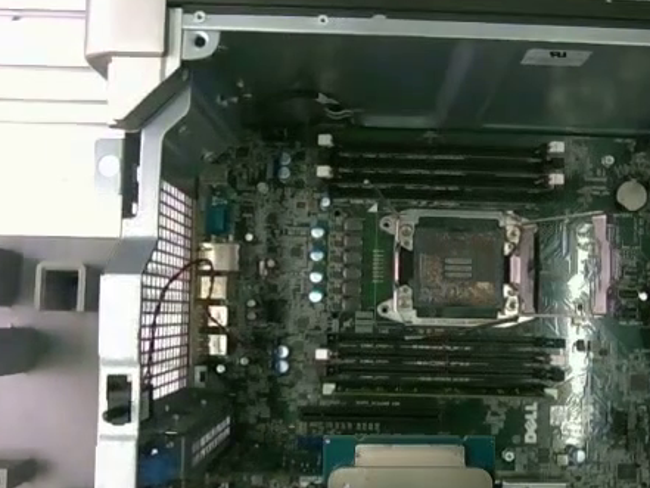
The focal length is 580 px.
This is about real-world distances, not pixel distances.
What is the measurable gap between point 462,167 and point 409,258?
70mm

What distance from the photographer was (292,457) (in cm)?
36.7

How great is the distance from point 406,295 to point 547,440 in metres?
0.133

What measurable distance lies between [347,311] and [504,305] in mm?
103

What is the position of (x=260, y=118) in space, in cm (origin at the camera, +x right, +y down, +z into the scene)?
(-4.0, -7.8, 37.6)

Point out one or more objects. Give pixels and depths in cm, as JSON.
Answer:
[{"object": "open cpu socket", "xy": [454, 264], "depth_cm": 37.7}, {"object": "motherboard", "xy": [613, 416], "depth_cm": 36.0}]

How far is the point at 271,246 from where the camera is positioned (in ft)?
1.278

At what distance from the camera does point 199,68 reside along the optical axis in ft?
0.872

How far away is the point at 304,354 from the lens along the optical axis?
378 mm

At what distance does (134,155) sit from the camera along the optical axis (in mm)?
260

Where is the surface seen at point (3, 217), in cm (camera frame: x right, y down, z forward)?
(-21.9, -1.7, 42.0)

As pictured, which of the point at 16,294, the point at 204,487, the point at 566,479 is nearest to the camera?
the point at 204,487

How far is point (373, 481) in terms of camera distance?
0.141 m

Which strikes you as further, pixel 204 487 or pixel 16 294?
pixel 16 294

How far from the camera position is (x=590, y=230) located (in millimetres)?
372

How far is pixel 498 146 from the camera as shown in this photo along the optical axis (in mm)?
384

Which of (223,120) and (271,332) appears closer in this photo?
(223,120)
